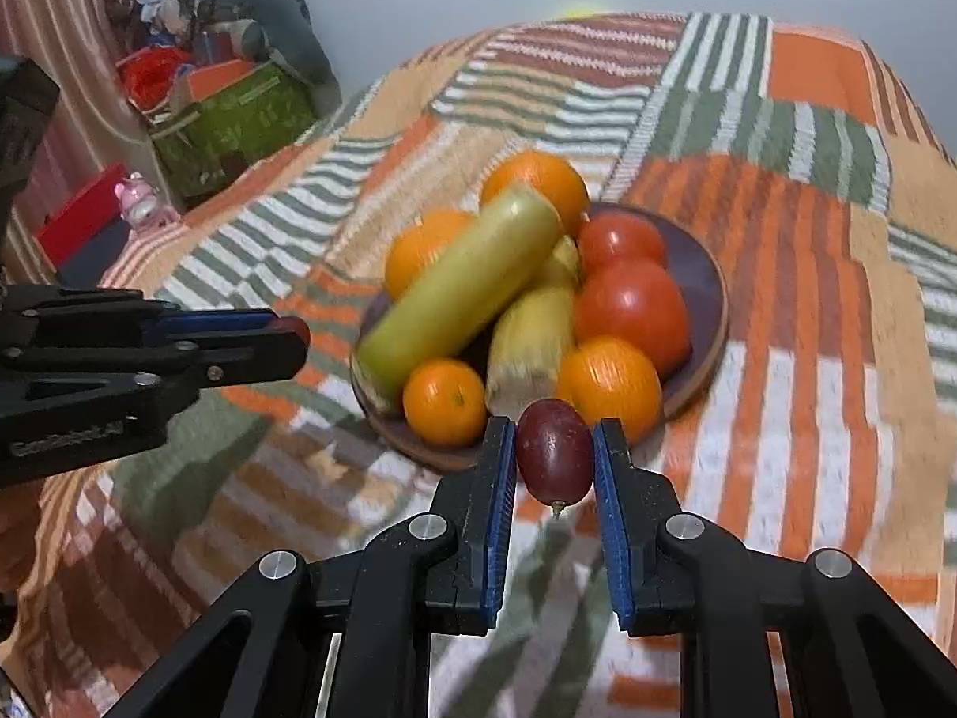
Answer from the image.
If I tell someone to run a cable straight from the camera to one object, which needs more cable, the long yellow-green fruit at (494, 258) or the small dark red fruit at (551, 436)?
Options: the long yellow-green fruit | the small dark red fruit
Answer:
the long yellow-green fruit
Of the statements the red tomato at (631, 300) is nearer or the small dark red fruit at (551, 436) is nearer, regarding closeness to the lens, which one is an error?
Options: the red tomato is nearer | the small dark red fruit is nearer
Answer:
the red tomato is nearer
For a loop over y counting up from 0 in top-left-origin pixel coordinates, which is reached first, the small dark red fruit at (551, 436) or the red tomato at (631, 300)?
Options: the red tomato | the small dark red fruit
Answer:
the red tomato
